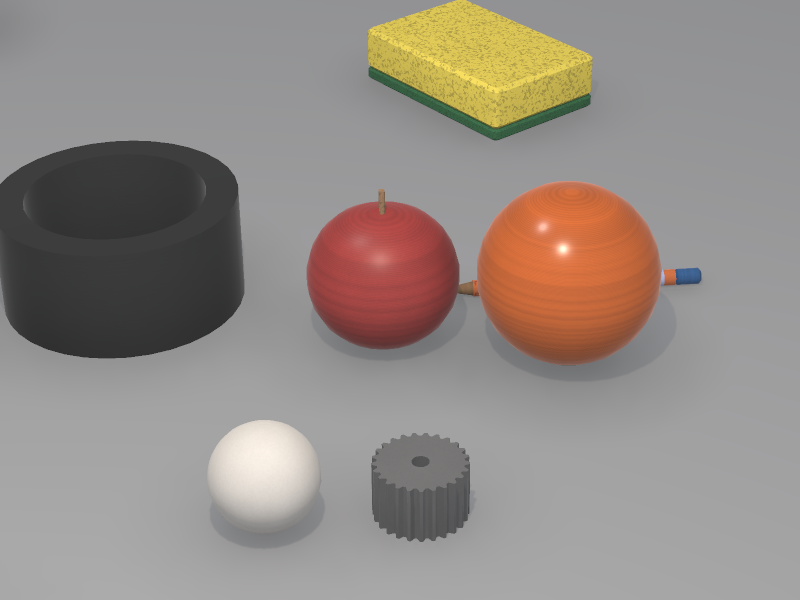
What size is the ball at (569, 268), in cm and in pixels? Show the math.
Actual size ≈ 7.2 cm
Edges: (569, 181), (569, 365)
Size in the image = 365 - 181 = 184 px
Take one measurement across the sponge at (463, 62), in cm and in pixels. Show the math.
Actual size ≈ 11.5 cm
Edges: (378, 25), (572, 110)
Size in the image = sqrt((572 - 378)^2 + (110 - 25)^2) = 212 px
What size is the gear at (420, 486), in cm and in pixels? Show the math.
Actual size ≈ 3.8 cm
Edges: (420, 436), (420, 541)
Size in the image = 541 - 436 = 105 px
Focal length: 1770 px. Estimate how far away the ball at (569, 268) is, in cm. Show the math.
Distance from the camera = focal length * actual size / size in the image = 1770 * 7.2 / 184 = 69.3 cm
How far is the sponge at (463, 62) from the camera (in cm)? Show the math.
Distance from the camera = focal length * actual size / size in the image = 1770 * 11.5 / 212 = 96.0 cm
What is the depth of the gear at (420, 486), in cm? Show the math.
Distance from the camera = focal length * actual size / size in the image = 1770 * 3.8 / 105 = 64.1 cm
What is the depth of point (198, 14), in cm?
103.6
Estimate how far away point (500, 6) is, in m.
1.042
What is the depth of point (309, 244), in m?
0.801
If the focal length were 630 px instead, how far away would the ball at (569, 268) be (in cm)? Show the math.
Distance from the camera = focal length * actual size / size in the image = 630 * 7.2 / 184 = 24.7 cm
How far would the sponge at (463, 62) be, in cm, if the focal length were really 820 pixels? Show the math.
Distance from the camera = focal length * actual size / size in the image = 820 * 11.5 / 212 = 44.5 cm
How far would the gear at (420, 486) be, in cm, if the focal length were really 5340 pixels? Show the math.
Distance from the camera = focal length * actual size / size in the image = 5340 * 3.8 / 105 = 193.3 cm
